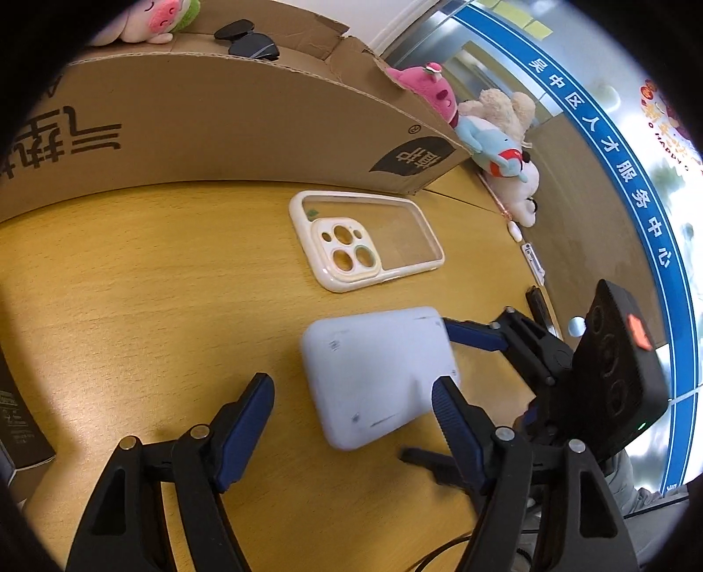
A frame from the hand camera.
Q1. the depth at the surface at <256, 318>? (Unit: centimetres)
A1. around 12.7cm

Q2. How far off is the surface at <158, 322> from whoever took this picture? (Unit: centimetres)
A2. around 9.7cm

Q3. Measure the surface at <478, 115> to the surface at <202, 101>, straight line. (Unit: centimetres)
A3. around 62.6cm

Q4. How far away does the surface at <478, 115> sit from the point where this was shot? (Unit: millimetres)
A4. around 459mm

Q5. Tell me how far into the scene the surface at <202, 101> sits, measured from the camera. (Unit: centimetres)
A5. around 7.5cm

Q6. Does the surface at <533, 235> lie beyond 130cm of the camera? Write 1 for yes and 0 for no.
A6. 0

